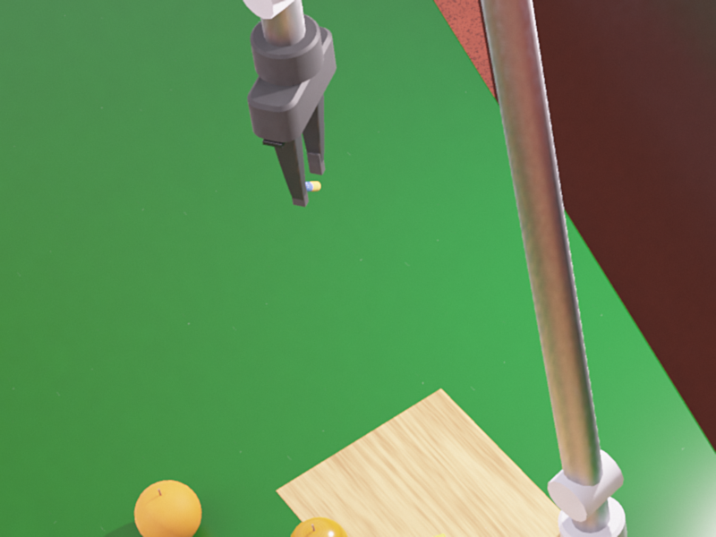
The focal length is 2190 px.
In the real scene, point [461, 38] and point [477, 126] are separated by 1.35 meters, point to point.
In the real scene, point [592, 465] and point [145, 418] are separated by 0.61 meters, point to point.
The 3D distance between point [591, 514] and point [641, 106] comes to 0.86 meters.
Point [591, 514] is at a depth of 2.30 meters.
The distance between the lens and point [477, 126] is 2.88 meters.
